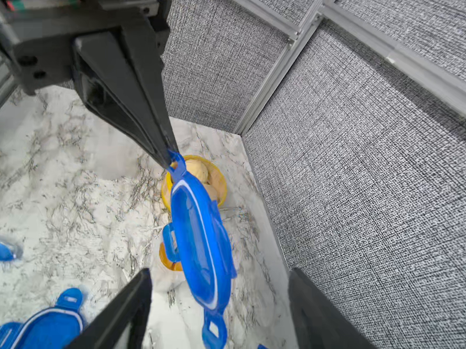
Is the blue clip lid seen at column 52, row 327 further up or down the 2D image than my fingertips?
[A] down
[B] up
[A] down
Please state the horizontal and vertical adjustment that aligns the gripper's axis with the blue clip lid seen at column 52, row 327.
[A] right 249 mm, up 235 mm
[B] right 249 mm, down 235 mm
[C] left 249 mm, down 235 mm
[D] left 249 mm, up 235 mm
[C] left 249 mm, down 235 mm
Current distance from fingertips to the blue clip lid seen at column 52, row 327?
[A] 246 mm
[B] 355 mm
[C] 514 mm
[B] 355 mm
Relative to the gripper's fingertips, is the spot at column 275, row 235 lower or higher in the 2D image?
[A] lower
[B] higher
[B] higher
